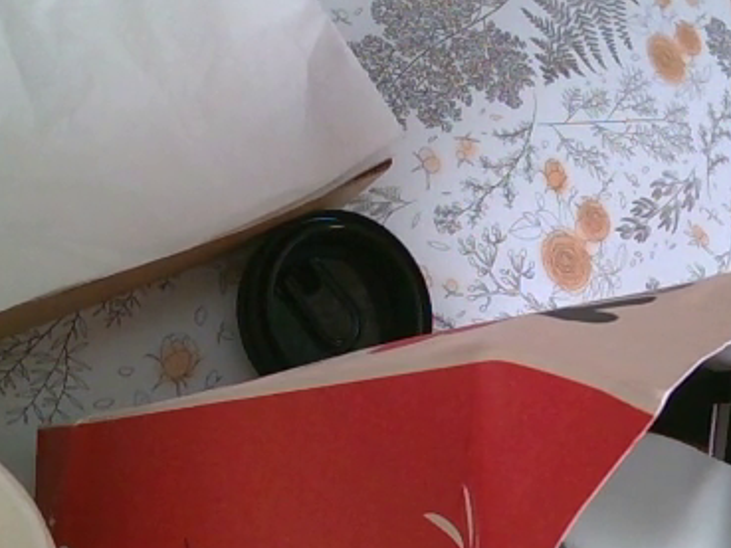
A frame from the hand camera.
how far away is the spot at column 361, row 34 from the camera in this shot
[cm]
43.9 centimeters.
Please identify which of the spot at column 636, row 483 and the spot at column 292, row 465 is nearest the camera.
The spot at column 292, row 465.
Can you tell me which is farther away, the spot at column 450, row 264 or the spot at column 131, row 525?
The spot at column 450, row 264.
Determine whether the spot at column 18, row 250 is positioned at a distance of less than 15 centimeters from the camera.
No.
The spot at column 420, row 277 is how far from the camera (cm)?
37.2 centimeters.
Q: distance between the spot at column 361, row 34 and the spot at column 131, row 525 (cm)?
31.2 centimeters.
